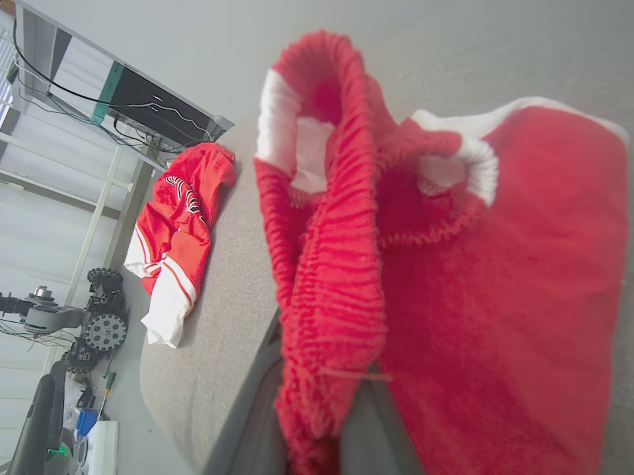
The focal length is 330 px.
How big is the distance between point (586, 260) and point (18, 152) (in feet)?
8.896

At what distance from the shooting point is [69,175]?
6.906ft

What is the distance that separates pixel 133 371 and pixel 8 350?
3.616 feet

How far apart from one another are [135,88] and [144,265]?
1.208 m

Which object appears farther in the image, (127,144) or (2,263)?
(2,263)

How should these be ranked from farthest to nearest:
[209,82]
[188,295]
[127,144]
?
[127,144], [209,82], [188,295]

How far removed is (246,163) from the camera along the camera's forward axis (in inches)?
17.14

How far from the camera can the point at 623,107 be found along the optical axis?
0.149 m

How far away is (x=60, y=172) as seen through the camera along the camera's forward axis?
2.076 metres

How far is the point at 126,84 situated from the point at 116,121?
22.6 cm

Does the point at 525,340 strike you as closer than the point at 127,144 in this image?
Yes

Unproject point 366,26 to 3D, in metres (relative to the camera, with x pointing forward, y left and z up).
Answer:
(0.616, -0.089, 0.382)

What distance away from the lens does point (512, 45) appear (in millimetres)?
208

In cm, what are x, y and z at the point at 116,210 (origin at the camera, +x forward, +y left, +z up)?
(225.2, 140.5, 19.1)

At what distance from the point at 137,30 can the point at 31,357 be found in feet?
7.056

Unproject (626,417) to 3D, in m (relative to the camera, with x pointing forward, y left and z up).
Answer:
(0.110, -0.113, -0.066)

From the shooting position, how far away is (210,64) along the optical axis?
31.87 inches

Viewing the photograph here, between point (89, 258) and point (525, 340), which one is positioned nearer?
point (525, 340)

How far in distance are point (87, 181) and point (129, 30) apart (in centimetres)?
179.5

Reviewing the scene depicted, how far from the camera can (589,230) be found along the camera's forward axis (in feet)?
0.437

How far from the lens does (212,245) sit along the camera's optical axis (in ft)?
1.374

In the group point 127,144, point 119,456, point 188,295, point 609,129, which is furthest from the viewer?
point 127,144

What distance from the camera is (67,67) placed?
1899mm
